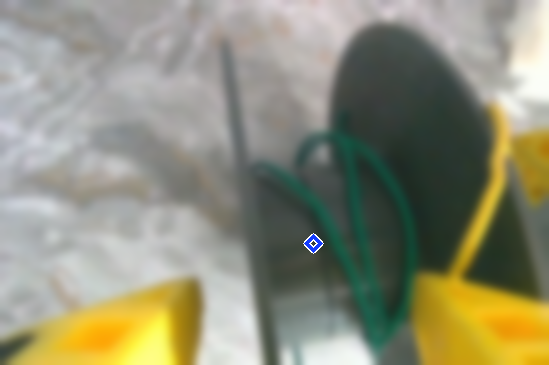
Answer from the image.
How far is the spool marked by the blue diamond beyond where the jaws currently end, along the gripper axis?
About 4 centimetres.
